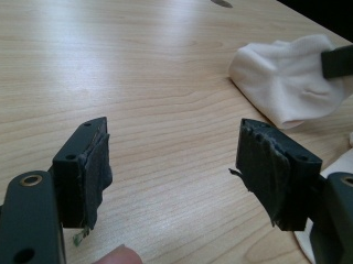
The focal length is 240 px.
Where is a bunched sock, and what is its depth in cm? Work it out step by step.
Pixel: (288, 77)
Edge pixels: (266, 44), (327, 114)
Size in pixels = √((327 - 266)² + (114 - 44)²) = 93 px
Actual size ≈ 8.2 cm
Depth = focal length × actual size / size in pixels = 240 × 8.2 / 93 = 21.2 cm
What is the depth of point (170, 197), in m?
0.132
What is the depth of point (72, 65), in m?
0.198
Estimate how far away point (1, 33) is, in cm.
20.5
